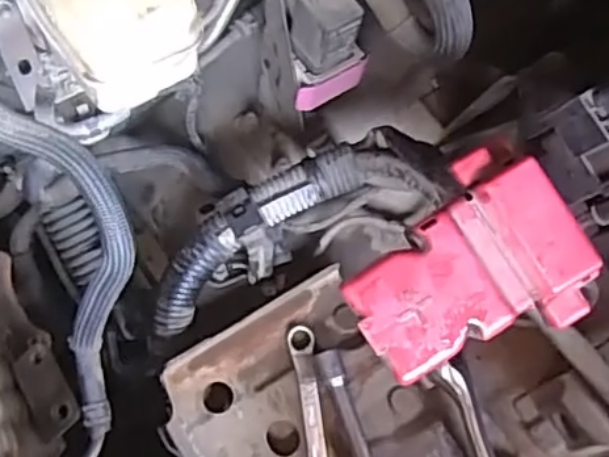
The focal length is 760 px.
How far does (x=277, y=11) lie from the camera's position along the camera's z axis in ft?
1.51

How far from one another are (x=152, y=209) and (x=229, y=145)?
0.08 m

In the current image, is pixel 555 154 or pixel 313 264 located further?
pixel 313 264

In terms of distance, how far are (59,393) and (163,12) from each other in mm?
301

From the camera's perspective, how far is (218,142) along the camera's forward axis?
57.0 cm

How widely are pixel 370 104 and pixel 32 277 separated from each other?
1.106ft

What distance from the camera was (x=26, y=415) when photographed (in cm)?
52.3

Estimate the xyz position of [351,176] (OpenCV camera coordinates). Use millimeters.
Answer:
(29, -33, 481)

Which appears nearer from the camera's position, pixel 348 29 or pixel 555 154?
pixel 555 154

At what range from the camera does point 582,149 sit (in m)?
0.37

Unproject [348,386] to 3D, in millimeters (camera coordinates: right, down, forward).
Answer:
(28, 101, 503)

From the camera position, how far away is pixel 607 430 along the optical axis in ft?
1.45

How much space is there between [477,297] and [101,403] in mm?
256

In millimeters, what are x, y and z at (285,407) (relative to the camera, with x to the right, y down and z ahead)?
(-13, 114, 499)

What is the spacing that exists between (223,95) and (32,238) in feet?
0.76

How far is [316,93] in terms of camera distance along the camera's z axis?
49.8 centimetres

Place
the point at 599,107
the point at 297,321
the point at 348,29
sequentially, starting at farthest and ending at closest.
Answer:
the point at 297,321
the point at 348,29
the point at 599,107

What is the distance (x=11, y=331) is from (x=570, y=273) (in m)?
0.41

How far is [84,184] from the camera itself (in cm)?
36.8

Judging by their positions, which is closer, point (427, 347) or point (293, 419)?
point (427, 347)

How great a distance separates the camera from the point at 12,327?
1.852 feet

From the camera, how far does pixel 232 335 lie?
0.51 meters

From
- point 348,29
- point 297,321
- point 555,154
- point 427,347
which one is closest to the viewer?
point 427,347
